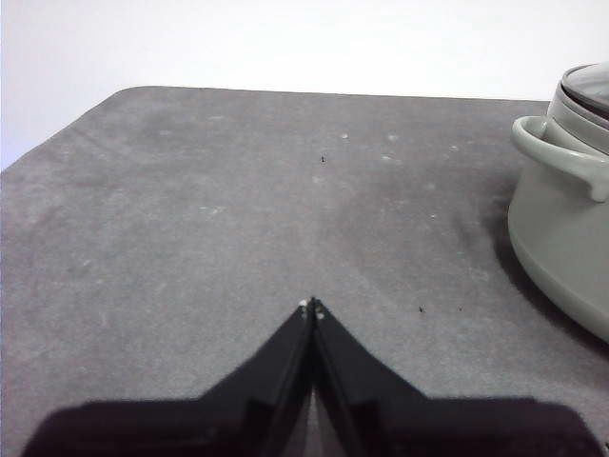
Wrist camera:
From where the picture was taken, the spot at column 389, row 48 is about 69.5 centimeters away.
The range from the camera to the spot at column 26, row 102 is 75.6 centimeters.
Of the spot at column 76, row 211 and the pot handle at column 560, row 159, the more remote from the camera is the spot at column 76, row 211.
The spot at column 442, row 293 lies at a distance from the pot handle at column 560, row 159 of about 12.5 centimeters.
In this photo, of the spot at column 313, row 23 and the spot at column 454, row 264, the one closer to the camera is the spot at column 454, row 264.
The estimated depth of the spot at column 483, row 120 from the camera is 63.5 centimeters.
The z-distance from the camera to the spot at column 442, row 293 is 31.8 centimeters.
